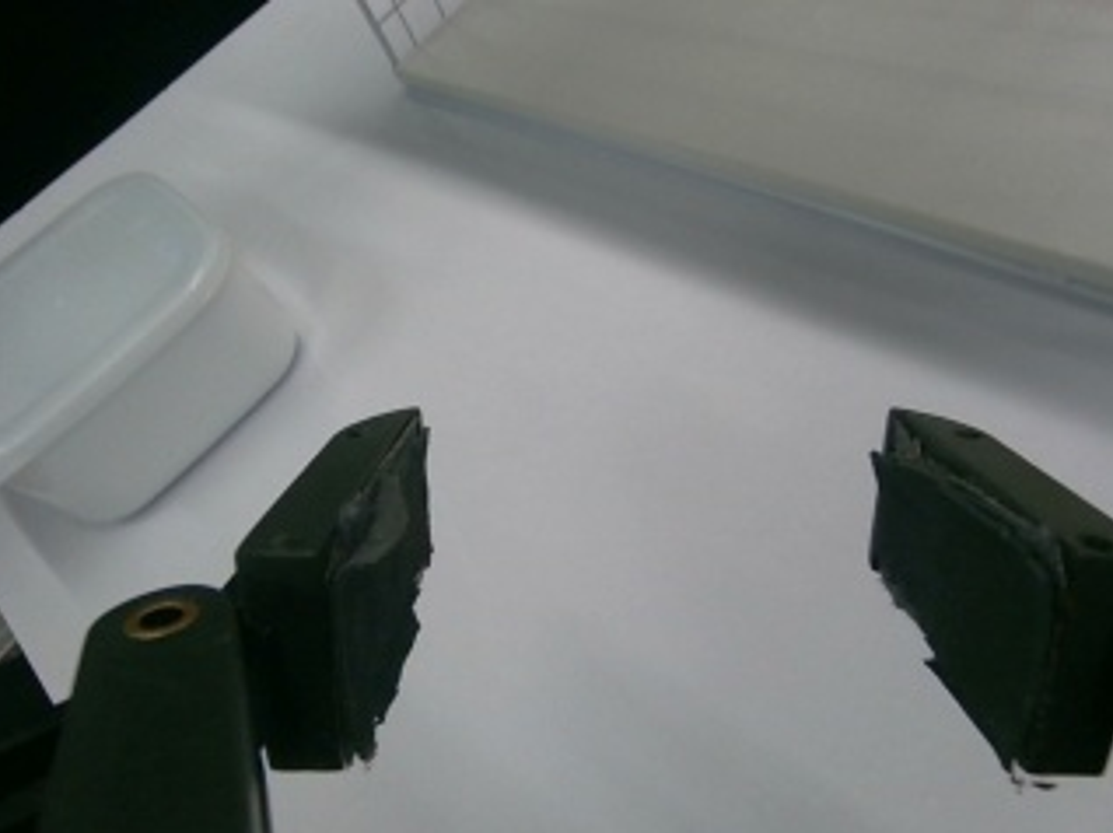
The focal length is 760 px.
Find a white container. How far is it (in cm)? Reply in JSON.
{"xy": [110, 344], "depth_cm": 26.6}
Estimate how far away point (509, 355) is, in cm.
29.5
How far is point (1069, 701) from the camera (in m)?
0.070
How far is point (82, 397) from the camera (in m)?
0.261
